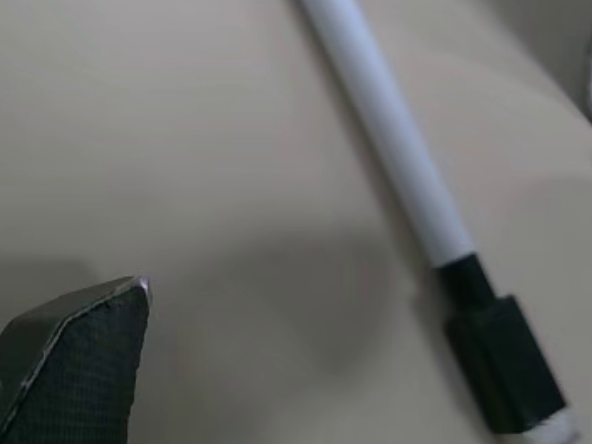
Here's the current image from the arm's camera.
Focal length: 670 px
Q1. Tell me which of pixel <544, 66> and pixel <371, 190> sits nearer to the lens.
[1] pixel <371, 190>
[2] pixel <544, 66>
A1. [1]

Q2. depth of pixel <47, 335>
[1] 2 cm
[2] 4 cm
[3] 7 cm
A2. [3]

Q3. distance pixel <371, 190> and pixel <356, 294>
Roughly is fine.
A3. 2 cm

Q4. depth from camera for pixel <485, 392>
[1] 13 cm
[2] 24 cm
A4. [1]

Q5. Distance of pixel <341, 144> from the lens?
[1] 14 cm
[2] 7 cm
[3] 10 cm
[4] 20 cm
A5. [1]

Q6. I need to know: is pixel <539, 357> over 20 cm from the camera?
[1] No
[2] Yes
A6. [1]

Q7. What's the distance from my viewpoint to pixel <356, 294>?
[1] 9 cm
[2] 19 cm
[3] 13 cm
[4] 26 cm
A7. [3]

